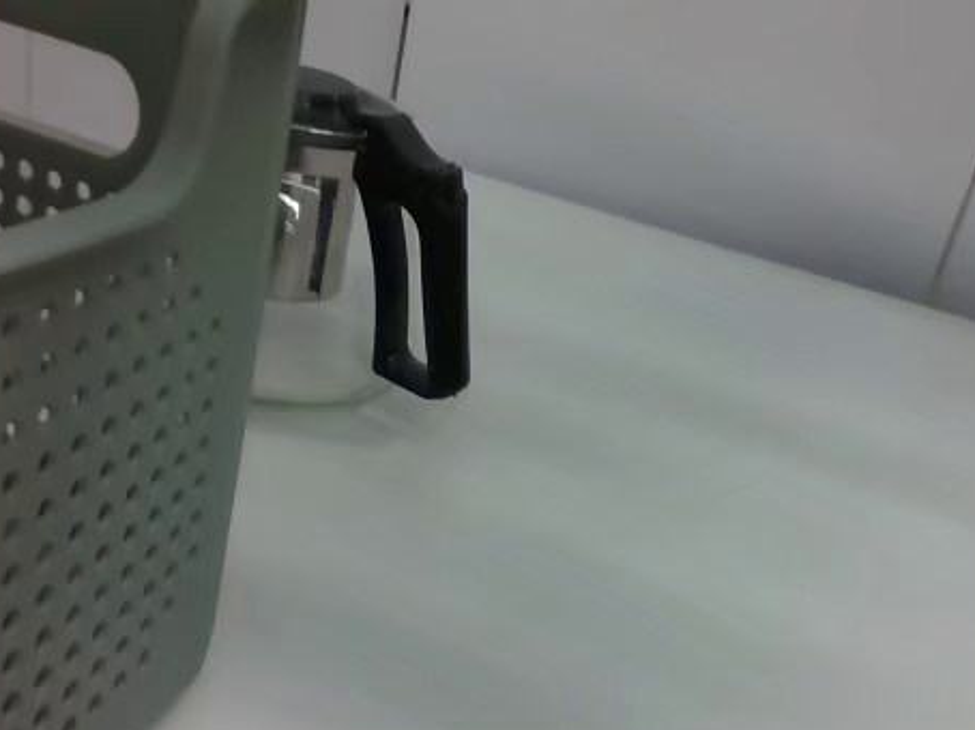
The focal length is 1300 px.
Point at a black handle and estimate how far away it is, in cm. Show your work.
Position in the image: (398, 172)
Opposite edges: (403, 115), (432, 397)
Span in the image = sqrt((432 - 403)^2 + (397 - 115)^2) = 283 px
Real span ≈ 10.7 cm
Distance from the camera = focal length * real span / span in the image = 1300 * 10.7 / 283 = 49.2 cm
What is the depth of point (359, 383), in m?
0.560
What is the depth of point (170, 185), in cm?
24.7
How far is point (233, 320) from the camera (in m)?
0.305
